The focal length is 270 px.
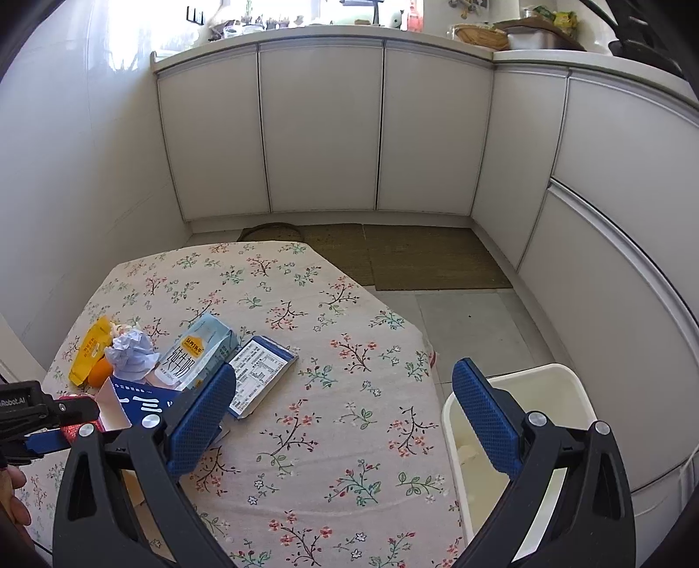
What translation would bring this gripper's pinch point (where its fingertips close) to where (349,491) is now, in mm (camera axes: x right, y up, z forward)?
(3, -141, 59)

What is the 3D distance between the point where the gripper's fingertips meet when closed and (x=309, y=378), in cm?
16.6

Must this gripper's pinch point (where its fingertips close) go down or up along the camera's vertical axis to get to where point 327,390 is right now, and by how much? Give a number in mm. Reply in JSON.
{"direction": "down", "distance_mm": 70}

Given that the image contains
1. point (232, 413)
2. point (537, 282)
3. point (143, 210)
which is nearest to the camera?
point (232, 413)

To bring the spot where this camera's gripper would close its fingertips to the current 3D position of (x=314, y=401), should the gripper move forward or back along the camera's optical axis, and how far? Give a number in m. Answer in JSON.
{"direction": "forward", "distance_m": 0.129}

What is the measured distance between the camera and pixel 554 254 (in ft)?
1.733

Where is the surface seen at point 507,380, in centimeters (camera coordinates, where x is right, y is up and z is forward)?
(19.4, -10.8, 26.5)

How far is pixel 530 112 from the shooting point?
50.1 centimetres

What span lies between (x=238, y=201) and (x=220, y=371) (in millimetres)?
976

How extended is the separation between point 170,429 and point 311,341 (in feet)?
0.851

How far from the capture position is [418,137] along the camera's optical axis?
0.789 metres

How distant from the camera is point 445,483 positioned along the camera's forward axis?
7.31 inches

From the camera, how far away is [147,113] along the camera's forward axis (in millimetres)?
575

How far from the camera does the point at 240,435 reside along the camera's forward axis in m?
0.223

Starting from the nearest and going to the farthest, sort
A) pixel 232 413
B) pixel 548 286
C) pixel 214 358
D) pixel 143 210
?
pixel 232 413 → pixel 214 358 → pixel 548 286 → pixel 143 210

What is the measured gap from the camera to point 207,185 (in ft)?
2.847

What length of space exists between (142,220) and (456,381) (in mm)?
960

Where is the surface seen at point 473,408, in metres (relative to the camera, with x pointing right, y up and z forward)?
(0.048, -0.044, 0.085)

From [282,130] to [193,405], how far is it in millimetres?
899

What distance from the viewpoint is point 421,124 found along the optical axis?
2.481ft

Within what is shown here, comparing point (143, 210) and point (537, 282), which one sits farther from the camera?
point (143, 210)

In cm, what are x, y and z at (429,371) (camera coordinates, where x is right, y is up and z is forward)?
(10.0, -9.7, 29.6)

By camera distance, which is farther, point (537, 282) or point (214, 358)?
point (537, 282)

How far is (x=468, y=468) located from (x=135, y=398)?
434mm

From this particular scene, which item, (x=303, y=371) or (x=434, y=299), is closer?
(x=303, y=371)

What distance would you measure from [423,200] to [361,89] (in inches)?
18.52

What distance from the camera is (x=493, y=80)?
61.2cm
